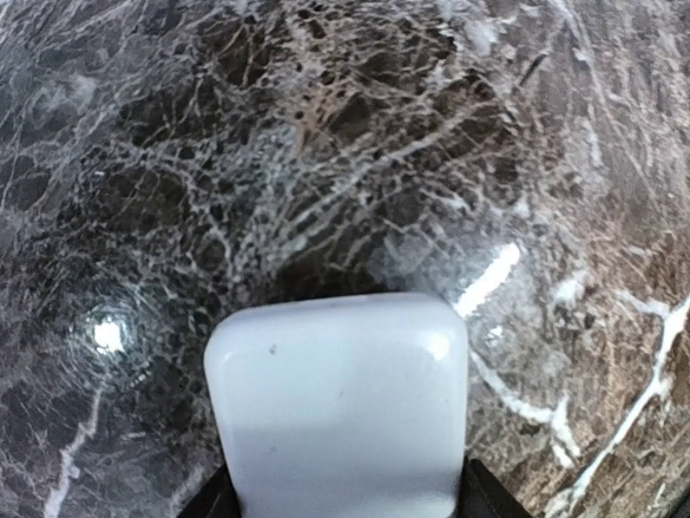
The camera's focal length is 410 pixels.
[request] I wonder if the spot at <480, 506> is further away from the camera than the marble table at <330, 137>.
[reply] no
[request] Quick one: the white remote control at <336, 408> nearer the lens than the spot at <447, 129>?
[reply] yes
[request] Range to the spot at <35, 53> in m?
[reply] 0.08
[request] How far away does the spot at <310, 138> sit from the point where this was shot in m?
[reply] 0.09
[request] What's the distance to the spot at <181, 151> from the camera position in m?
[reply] 0.09
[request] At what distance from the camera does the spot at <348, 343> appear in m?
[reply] 0.07
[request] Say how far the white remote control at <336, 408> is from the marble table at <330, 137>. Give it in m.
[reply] 0.06
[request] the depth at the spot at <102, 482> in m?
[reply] 0.09
